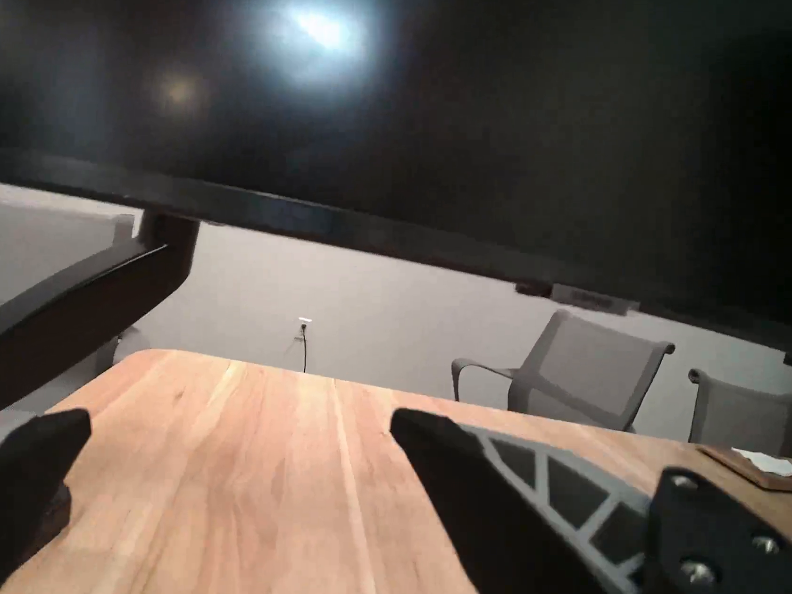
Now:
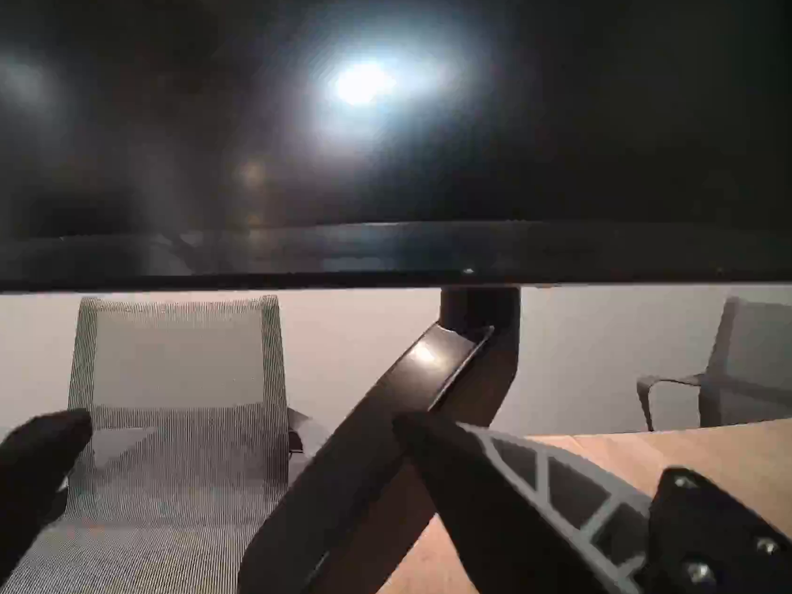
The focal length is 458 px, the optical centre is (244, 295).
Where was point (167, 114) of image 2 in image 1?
out of view
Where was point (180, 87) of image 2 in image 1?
out of view
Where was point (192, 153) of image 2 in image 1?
out of view
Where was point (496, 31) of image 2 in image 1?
[20, 31]
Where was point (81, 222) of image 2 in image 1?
out of view
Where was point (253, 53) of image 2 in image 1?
out of view
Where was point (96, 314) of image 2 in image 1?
out of view
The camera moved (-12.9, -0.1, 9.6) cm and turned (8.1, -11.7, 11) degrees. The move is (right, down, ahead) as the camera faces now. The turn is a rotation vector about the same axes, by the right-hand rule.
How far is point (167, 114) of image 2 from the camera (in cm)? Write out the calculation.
In image 1: out of view, so can't triangulate
Depth by eye: about 11.5 cm
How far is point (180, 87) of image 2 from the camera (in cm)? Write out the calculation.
In image 1: out of view, so can't triangulate
Depth by eye: about 11.4 cm
